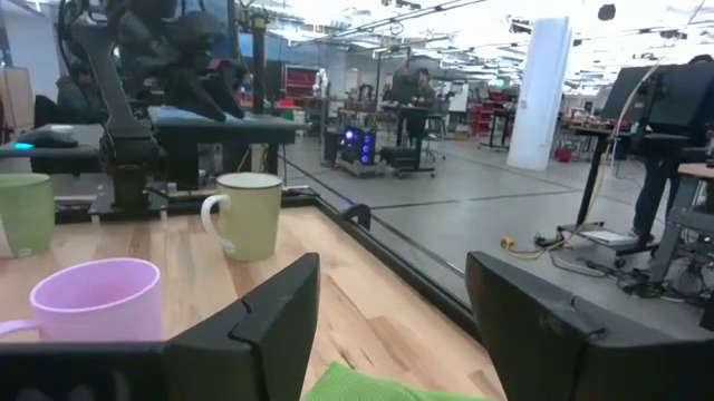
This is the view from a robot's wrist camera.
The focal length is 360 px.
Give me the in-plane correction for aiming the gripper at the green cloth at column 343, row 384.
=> 21 mm left, 156 mm down.
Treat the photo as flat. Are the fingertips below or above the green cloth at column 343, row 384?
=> Above.
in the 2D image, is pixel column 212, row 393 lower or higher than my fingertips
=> Lower.
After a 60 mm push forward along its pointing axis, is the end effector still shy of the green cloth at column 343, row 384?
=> Yes.
